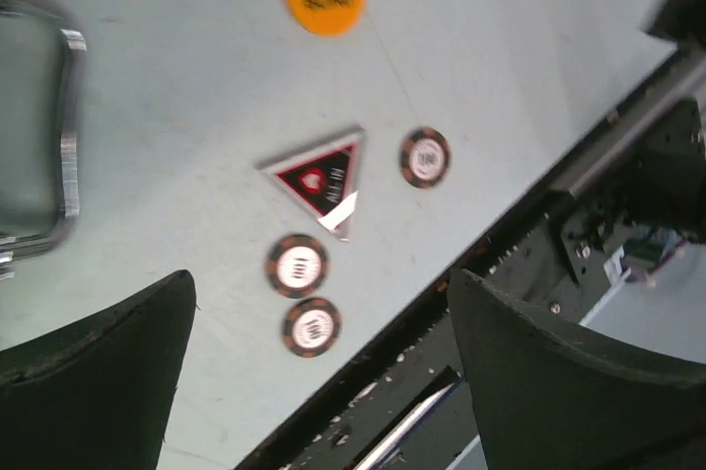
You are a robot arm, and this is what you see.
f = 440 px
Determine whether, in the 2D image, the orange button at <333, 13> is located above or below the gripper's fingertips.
above
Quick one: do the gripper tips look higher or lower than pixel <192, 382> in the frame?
higher
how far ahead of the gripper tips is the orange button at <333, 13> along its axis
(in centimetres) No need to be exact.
17 cm
